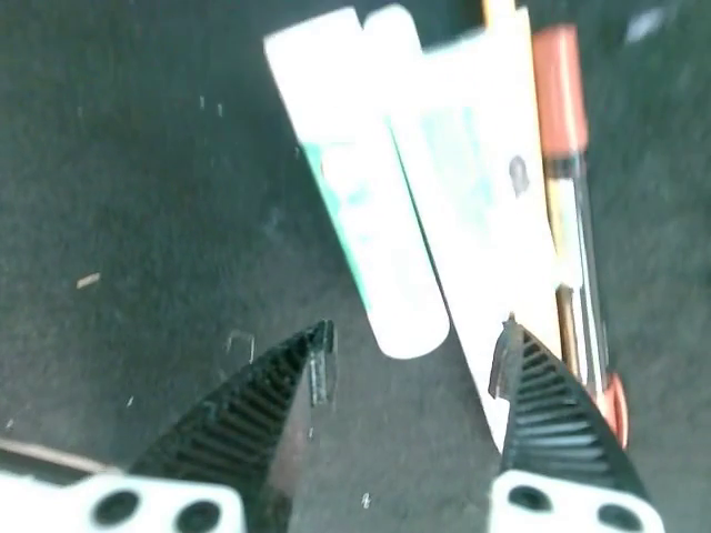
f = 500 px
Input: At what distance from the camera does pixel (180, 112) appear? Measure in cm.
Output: 14.0 cm.
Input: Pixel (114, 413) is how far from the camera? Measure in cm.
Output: 18.1 cm or so.
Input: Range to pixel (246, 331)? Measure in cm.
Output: That's 16.9 cm.
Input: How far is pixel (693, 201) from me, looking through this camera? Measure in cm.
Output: Maybe 15.4 cm.
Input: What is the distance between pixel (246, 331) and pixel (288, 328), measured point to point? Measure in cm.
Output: roughly 1.4 cm
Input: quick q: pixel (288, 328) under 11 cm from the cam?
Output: No.
